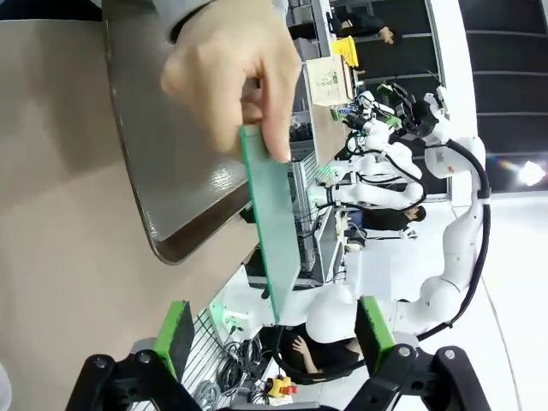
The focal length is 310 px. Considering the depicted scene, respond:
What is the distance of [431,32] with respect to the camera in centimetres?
406.6

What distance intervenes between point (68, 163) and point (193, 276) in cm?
35.4

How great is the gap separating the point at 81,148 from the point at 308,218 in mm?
1682

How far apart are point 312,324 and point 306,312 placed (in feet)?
0.181

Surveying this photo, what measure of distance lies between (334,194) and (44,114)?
5.863 ft

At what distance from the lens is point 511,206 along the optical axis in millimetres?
4240

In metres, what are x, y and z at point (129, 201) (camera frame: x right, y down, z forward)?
(-0.238, -0.013, 0.473)

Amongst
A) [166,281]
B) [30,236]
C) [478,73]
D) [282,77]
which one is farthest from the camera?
[478,73]

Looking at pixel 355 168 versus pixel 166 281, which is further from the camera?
pixel 355 168

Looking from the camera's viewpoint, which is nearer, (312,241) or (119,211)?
(119,211)

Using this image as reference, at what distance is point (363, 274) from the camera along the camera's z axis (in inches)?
86.64

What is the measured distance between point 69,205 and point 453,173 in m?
0.868

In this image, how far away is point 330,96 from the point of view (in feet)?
5.489

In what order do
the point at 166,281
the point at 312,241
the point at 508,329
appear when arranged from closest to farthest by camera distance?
the point at 166,281 → the point at 312,241 → the point at 508,329

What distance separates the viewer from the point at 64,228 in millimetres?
354

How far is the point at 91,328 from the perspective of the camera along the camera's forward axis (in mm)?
376

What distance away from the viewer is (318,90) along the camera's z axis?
5.481 ft

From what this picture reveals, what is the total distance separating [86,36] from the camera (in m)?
0.367

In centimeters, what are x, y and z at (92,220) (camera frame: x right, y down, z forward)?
(-26.7, 1.6, 40.2)

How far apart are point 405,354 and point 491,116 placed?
5.717 m

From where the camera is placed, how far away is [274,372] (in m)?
1.237

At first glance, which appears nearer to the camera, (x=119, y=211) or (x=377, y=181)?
(x=119, y=211)

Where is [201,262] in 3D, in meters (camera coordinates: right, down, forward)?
(-0.158, 0.116, 0.658)
